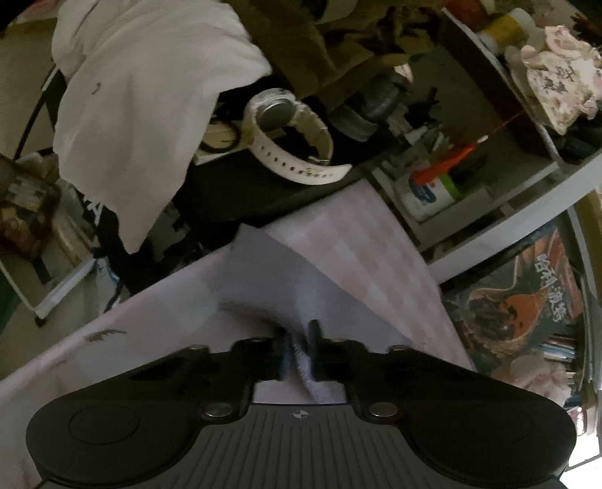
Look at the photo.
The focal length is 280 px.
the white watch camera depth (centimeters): 21.8
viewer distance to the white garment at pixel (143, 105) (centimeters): 14.1
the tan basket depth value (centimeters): tan basket not found
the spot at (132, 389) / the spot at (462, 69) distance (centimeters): 75.2
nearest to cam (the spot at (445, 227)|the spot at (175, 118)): spot at (175, 118)
